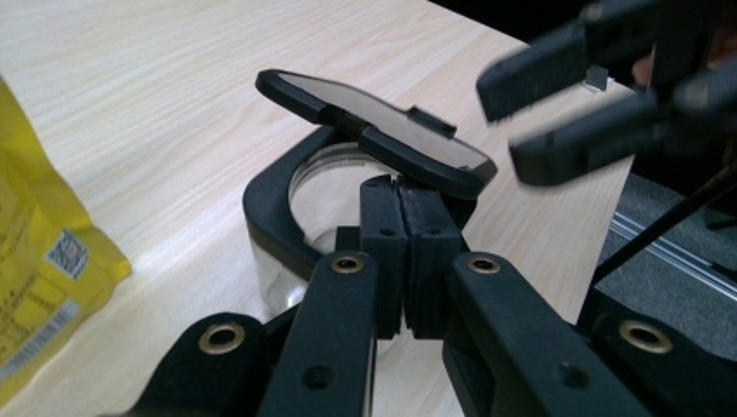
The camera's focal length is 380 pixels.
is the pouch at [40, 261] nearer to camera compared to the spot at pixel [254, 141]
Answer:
yes
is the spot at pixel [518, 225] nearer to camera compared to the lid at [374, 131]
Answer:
no
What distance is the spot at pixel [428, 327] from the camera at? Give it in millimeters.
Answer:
That's 84 millimeters.
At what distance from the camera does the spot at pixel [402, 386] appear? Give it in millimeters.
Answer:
Roughly 179 millimeters.
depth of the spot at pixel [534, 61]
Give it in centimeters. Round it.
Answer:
The spot at pixel [534, 61] sits about 13 centimeters away.
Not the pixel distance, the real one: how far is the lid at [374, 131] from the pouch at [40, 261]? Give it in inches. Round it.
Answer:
My estimate is 5 inches.
